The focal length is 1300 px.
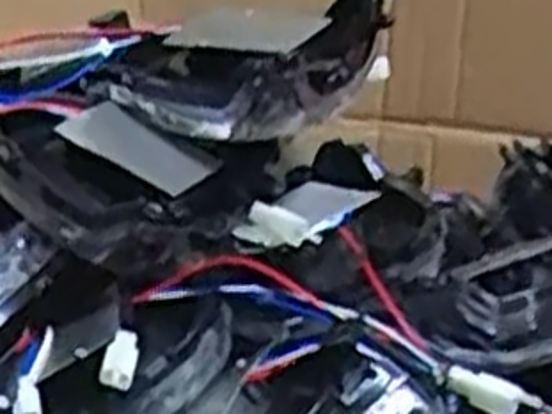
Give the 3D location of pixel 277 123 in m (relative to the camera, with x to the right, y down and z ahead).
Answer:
(0.001, -0.040, 0.633)

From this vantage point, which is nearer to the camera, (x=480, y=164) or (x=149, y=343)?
(x=149, y=343)

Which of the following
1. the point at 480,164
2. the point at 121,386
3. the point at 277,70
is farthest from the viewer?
the point at 480,164

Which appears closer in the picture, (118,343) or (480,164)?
(118,343)

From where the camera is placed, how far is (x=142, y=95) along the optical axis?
653mm

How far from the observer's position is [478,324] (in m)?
0.585

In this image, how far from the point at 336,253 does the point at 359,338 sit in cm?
11.4

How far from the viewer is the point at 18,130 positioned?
0.635 meters

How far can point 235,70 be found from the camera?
2.061 feet

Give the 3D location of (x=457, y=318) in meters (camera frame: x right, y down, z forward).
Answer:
(0.081, 0.050, 0.590)

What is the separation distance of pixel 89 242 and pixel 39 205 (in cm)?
3.2

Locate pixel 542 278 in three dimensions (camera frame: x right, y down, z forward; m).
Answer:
(0.126, 0.034, 0.625)

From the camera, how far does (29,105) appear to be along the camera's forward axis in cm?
64.4

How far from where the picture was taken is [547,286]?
624mm

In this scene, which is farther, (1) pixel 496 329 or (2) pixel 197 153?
(2) pixel 197 153

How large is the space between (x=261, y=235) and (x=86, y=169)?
91 millimetres

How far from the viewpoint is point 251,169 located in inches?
25.70

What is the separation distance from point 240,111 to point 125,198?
77 millimetres

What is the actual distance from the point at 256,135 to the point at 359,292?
102mm

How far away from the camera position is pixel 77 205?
0.602 m

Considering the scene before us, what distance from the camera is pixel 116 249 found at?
23.58 inches

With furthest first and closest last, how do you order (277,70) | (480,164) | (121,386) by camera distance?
(480,164), (277,70), (121,386)

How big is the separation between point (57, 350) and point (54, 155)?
3.73 inches
